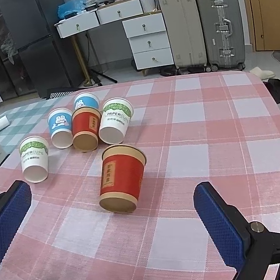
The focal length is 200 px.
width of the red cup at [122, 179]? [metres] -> I'd put it at 0.06 metres.
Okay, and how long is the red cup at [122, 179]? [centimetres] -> I'd say 10 centimetres.
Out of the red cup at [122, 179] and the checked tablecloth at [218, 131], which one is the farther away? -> My answer is the checked tablecloth.
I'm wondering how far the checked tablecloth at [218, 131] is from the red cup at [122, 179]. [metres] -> roughly 0.22 metres
